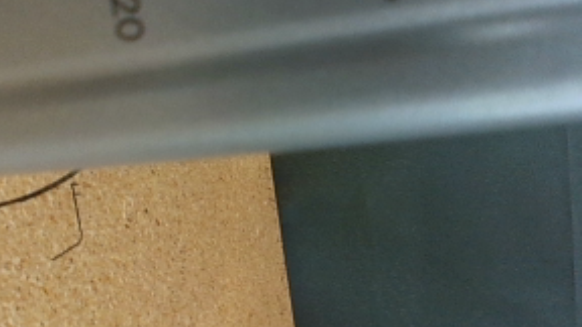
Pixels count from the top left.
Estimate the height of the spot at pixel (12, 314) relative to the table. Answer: It's 0.000 metres up.
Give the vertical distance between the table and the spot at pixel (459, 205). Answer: Its height is 0.128 metres.
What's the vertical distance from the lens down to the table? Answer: It's 0.145 metres up.
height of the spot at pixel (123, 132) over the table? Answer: Its height is 0.113 metres.
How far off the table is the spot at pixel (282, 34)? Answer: It's 0.129 metres up.
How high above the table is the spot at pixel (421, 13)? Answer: It's 0.141 metres up.
